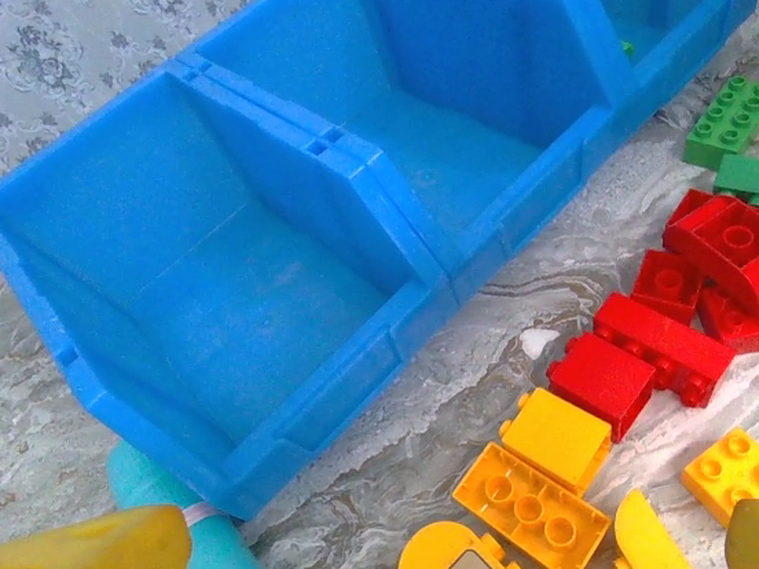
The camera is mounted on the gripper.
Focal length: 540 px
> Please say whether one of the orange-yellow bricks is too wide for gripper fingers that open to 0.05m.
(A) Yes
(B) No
(B) No
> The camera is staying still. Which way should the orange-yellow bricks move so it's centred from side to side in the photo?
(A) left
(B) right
(A) left
